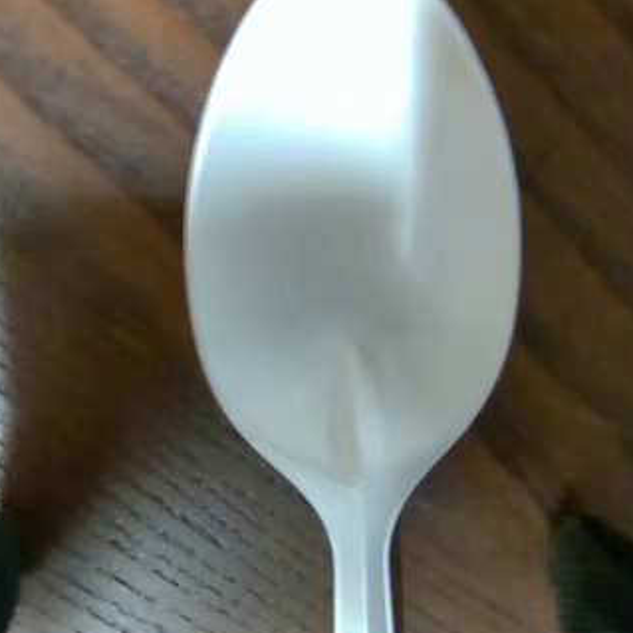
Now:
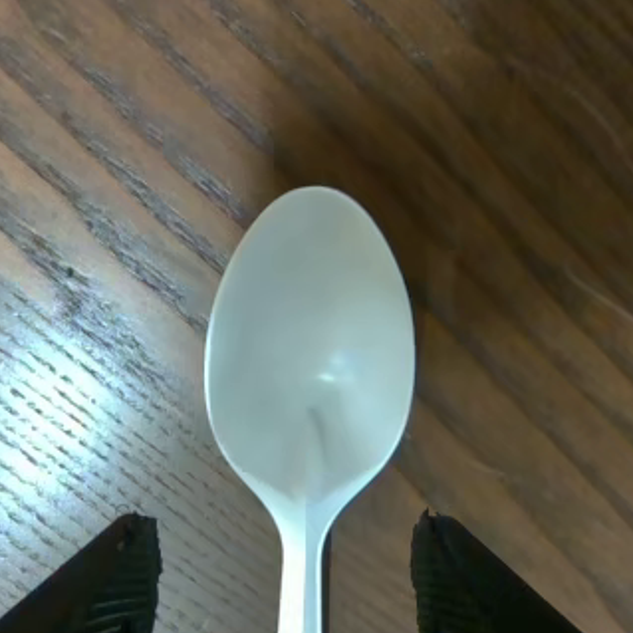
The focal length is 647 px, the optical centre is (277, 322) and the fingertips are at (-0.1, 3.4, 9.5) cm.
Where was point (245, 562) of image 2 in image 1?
[247, 560]
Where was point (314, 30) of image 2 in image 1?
out of view
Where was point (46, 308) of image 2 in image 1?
out of view
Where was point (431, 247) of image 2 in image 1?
[524, 75]
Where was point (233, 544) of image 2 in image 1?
[230, 535]
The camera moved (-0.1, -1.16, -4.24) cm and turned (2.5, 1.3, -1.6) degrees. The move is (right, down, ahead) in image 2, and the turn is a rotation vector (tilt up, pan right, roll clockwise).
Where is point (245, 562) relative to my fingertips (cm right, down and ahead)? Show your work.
Match in image 1: (247, 560)
Lens distortion: small
Without the rotation = (247, 560) rotated by (-2.5, -1.3, 1.6) degrees = (224, 592)
Disparity in y = 592 − 562 = 30 px
Pixels from centre = 592 − 322 = 270 px
Depth = (focal length × move down − pixels from centre × move ahead) ÷ disparity = (647 × (-1.16) − 270 × (-4.24)) ÷ 30 = (-750.52 − (-1144.8)) ÷ 30 = 394.28 ÷ 30 = 13.1 cm
Right of the camera = (x − centre x) × depth ÷ focal length = (245 − 277) × 13.1 ÷ 647 = -0.6 cm
Down from the camera = (y − centre y) × depth ÷ focal length = (562 − 322) × 13.1 ÷ 647 = 4.9 cm
Offset = (right, down, depth) − fingertips = (-0.6, 4.9, 13.1) − (-0.1, 3.4, 9.5) = (-0.5, 1.5, 3.6) cm
Between the fingers? no
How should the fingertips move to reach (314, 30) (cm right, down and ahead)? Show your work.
Match in image 1: out of view, so can't triangulate
Estimated depth ≈ 11.2 cm
Right of the camera = (x − centre x) × depth ÷ focal length = (314 − 277) × 11.2 ÷ 647 = 0.6 cm
Down from the camera = (y − centre y) × depth ÷ focal length = (30 − 322) × 11.2 ÷ 647 = -5.1 cm
Offset = (right, down, depth) − fingertips = (0.6, -5.1, 11.2) − (-0.1, 3.4, 9.5) = (0.7, -8.5, 1.7) cm
Between the fingers? no
